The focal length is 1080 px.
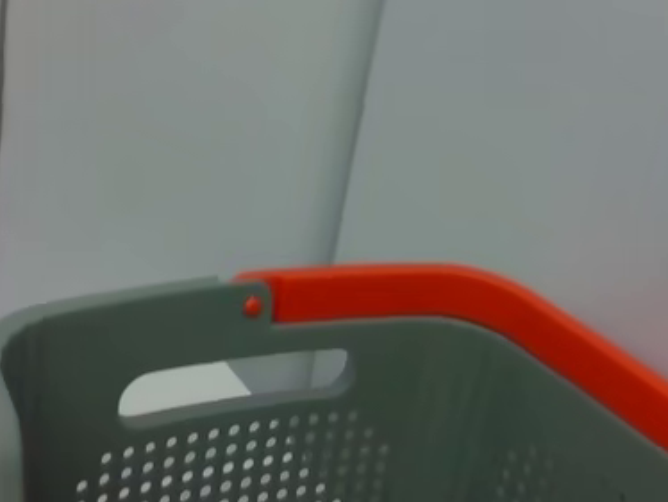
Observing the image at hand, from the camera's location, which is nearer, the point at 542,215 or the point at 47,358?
the point at 47,358

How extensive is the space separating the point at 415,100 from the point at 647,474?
297 mm

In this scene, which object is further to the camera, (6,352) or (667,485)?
(667,485)

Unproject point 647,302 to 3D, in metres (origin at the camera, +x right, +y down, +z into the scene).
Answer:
(0.139, 0.023, 0.483)

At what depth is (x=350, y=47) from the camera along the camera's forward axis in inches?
28.54

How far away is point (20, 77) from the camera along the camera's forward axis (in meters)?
0.631

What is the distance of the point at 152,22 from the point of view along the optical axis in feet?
2.142

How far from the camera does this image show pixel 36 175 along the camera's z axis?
26.22 inches

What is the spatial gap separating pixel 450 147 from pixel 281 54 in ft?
0.466

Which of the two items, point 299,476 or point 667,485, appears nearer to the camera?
point 667,485

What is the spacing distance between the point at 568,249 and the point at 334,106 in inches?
10.19

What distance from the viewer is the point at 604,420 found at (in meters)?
0.466

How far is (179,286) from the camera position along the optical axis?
0.445 m

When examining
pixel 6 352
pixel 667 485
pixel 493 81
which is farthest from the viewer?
pixel 493 81

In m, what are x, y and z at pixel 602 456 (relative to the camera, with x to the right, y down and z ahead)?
(0.115, 0.088, 0.469)

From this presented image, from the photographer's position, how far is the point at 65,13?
0.626 m

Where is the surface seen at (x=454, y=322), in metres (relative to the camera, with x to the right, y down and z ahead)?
(0.057, 0.033, 0.509)

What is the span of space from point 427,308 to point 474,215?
0.119 meters

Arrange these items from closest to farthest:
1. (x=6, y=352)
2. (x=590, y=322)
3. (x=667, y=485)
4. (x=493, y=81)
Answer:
(x=6, y=352), (x=667, y=485), (x=590, y=322), (x=493, y=81)

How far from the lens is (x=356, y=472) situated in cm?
53.6

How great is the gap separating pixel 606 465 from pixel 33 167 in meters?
0.385

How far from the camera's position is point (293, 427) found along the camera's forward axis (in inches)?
19.94

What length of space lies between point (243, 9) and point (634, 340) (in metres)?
0.330
